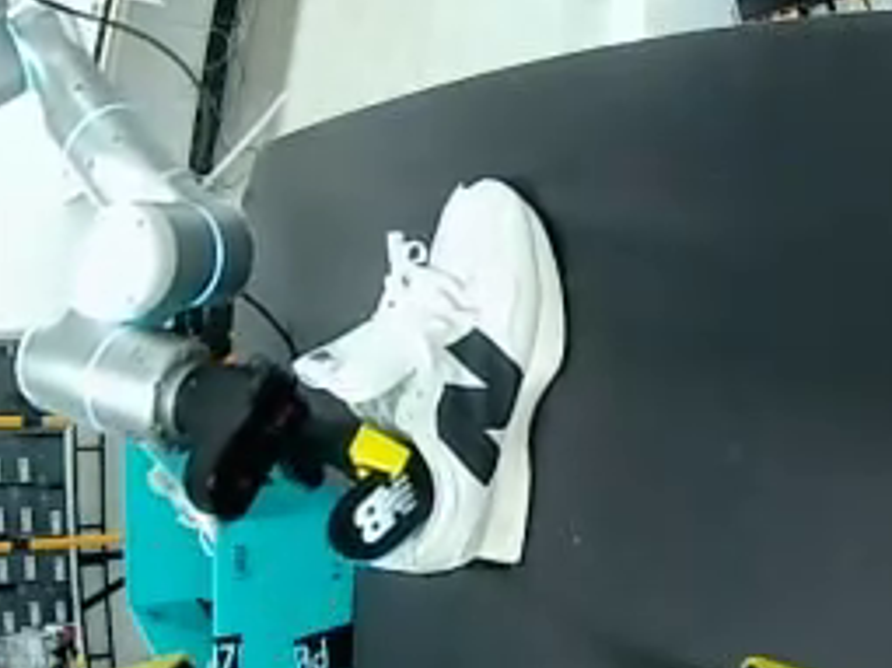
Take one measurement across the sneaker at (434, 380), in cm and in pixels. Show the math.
Real span ≈ 16.0 cm
Edge pixels: (330, 395), (563, 363)
Apparent span = √((563 − 330)² + (395 − 363)²) = 235 px
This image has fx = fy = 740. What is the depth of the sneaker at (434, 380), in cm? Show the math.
Depth = focal length × real span ÷ apparent span = 740 × 16.0 ÷ 235 = 50.4 cm
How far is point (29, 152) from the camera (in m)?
2.75
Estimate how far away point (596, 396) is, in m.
0.49
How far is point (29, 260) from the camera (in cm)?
285.5
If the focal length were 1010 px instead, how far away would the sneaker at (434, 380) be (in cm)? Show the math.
Depth = focal length × real span ÷ apparent span = 1010 × 16.0 ÷ 235 = 68.8 cm
